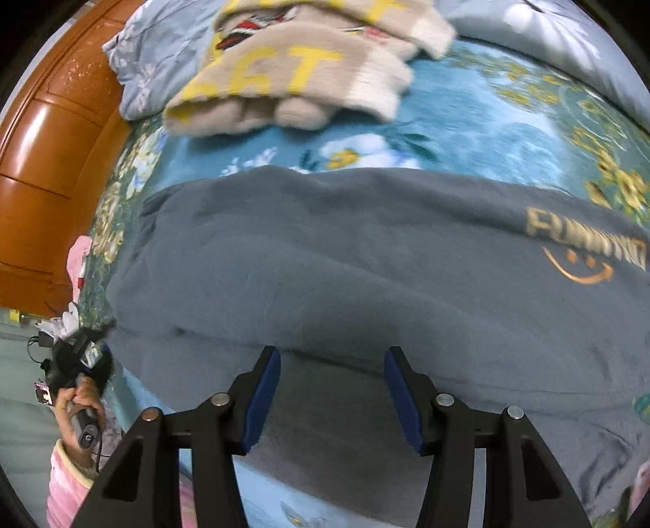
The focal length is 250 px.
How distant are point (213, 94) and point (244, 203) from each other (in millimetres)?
139

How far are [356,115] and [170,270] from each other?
9.58 inches

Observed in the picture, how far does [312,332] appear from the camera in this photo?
15.8 centimetres

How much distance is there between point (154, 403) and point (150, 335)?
118 mm

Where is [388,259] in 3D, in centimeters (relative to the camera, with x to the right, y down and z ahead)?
(4.0, -1.7, 16.3)

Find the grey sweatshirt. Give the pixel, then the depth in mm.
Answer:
(366, 264), 169 mm

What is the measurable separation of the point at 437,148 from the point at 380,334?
15.8cm

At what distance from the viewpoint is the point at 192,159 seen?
30.5 centimetres

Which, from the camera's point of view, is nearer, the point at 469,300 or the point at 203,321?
the point at 469,300

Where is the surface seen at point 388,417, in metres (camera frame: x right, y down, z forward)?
(0.038, 0.085, 0.142)

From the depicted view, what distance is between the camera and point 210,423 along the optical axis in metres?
0.061

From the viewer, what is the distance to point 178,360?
21.5cm

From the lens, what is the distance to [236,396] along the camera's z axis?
0.252 feet

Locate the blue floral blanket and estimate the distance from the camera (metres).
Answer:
[467, 126], 0.162 metres

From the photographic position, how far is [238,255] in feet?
0.615

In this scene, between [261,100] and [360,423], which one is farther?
[261,100]

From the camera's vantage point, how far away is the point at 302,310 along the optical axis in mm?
162

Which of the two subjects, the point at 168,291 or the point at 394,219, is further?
the point at 168,291

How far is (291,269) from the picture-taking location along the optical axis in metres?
0.170
